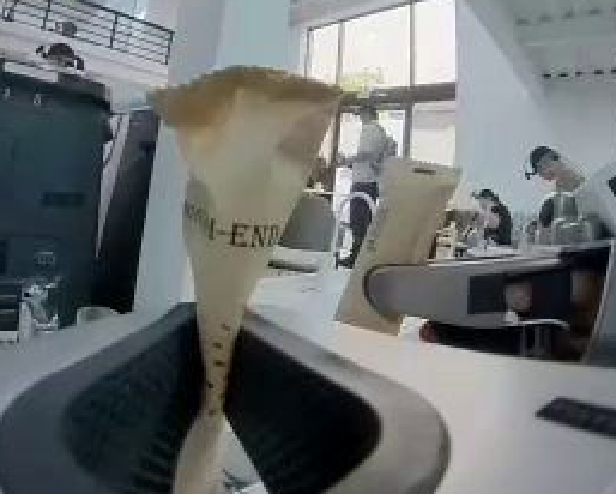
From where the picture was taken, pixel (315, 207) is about 1.72 metres away.
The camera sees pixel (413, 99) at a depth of 6.02 metres.
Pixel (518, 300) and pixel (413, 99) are 6.58 metres apart.
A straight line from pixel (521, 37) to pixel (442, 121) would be 2.56 metres long.
